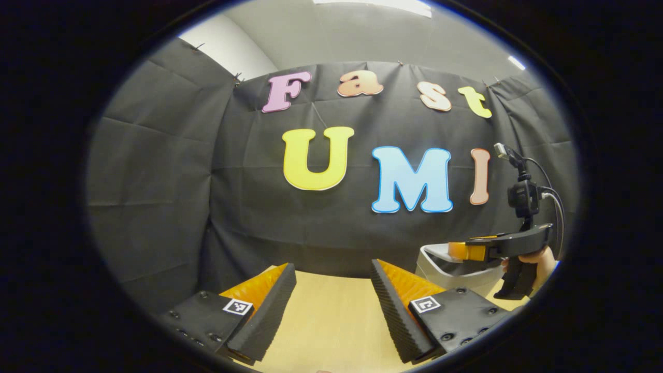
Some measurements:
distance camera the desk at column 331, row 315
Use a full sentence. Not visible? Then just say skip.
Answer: Seen from the camera, the desk at column 331, row 315 lies at a depth of 42.2 cm.
